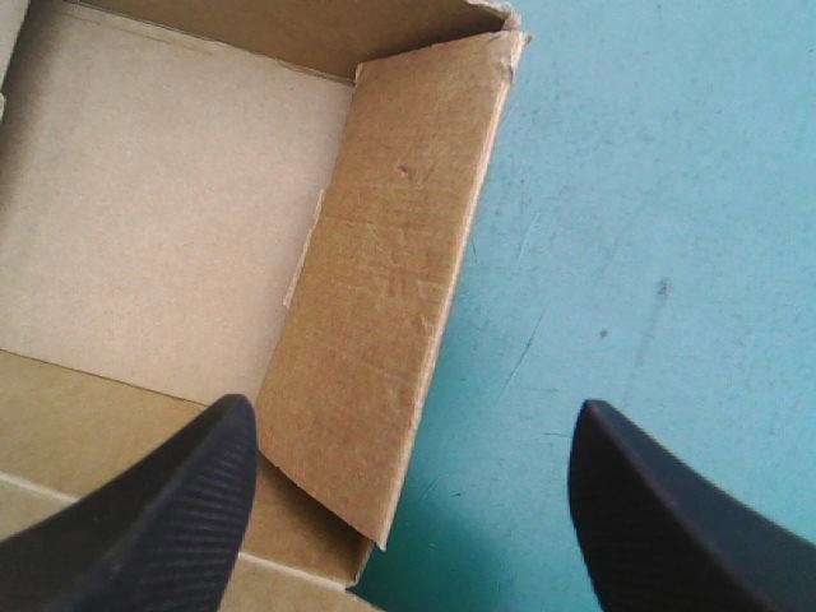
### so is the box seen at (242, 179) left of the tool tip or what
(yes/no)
yes

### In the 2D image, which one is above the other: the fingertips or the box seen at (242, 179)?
the box seen at (242, 179)

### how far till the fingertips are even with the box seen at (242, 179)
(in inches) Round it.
8 inches

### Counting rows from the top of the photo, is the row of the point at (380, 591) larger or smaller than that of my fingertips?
larger

